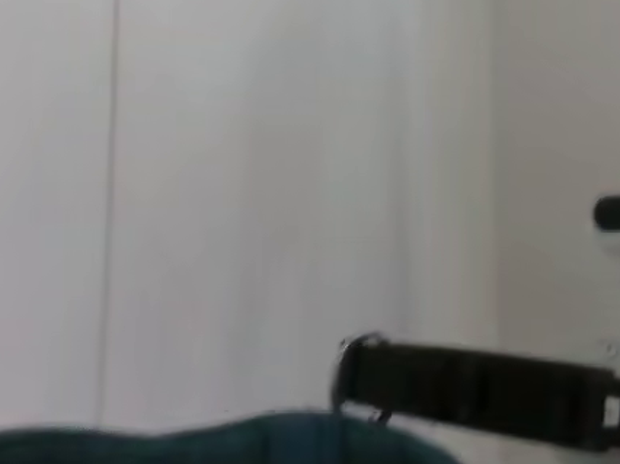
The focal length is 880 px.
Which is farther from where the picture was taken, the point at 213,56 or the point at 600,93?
the point at 600,93

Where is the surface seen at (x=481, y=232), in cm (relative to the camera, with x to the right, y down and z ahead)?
(27.9, 0.0, 144.9)

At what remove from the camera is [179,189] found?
2.390 feet

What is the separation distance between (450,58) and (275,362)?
68.8 centimetres

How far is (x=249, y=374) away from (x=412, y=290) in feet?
1.33

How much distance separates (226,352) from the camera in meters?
0.78

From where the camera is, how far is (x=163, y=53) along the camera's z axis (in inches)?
28.36

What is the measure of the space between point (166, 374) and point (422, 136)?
0.64m

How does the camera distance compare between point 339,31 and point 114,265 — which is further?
point 339,31

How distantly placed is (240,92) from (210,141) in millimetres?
73

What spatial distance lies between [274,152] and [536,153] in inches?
30.58

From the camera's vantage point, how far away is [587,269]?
1459 mm

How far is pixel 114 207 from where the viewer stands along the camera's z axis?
25.94 inches

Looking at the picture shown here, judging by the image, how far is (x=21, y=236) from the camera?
0.58 m

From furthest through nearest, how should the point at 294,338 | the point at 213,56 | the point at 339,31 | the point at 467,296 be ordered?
the point at 467,296 → the point at 339,31 → the point at 294,338 → the point at 213,56

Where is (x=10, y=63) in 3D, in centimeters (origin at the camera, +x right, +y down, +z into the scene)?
(-19.5, -11.0, 57.8)

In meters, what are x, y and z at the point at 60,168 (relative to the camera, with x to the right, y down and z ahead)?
(-0.172, -0.044, 0.612)

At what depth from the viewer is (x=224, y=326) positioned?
77.7cm

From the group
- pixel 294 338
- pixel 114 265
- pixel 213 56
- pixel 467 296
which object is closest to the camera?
pixel 114 265

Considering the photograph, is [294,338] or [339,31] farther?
[339,31]

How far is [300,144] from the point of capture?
0.91 metres

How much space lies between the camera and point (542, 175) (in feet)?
4.95

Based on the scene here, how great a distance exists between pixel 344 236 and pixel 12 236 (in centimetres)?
48.2
